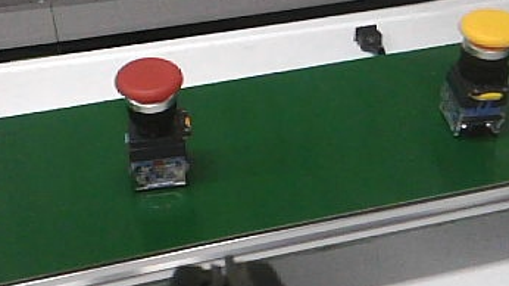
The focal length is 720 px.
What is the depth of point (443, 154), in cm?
45.0
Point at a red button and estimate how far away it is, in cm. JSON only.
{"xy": [147, 81], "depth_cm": 39.2}
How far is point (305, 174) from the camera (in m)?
0.440
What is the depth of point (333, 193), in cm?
42.7
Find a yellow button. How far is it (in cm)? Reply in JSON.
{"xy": [487, 27], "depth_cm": 42.5}
